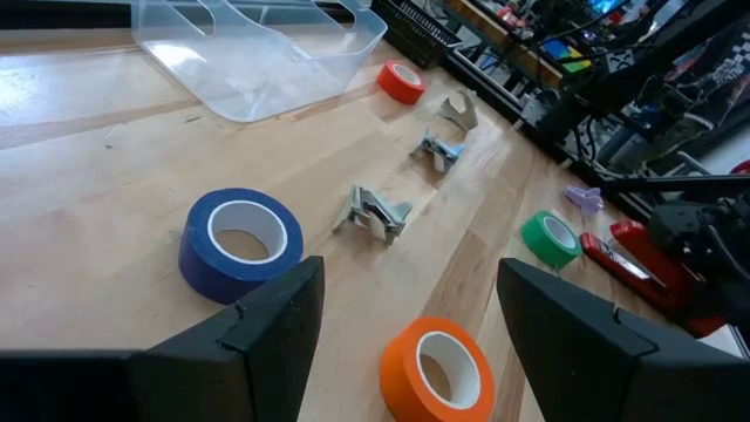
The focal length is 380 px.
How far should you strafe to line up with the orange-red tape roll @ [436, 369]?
1.0 inches right
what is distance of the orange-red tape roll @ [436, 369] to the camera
about 9.2 inches
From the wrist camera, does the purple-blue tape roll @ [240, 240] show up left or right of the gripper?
left
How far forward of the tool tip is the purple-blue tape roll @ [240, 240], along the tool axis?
about 4.3 inches
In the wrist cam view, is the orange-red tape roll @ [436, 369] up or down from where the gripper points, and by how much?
4.5 inches down
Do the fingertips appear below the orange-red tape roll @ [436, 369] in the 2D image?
no
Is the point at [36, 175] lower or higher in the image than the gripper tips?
higher
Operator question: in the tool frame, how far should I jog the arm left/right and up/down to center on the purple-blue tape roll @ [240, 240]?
3.6 inches left, 1.4 inches down
